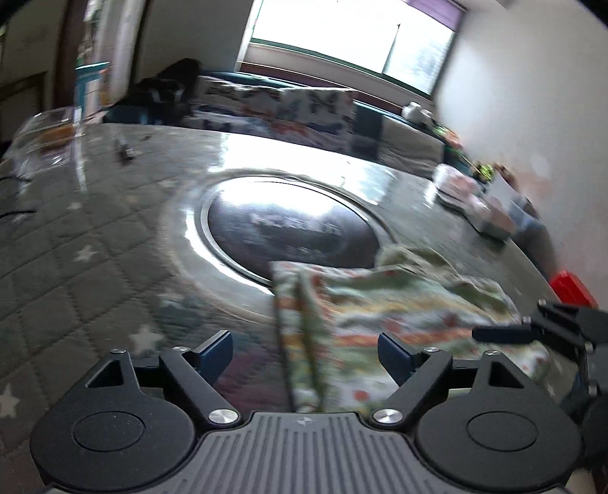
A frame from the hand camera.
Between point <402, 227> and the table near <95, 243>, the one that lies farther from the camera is point <402, 227>.
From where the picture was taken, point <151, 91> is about 1068 mm away.
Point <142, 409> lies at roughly 56 mm from the camera.
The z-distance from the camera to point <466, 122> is 2107 mm.
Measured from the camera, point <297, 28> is 1970 mm away.
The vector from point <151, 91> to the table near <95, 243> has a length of 1344 mm.
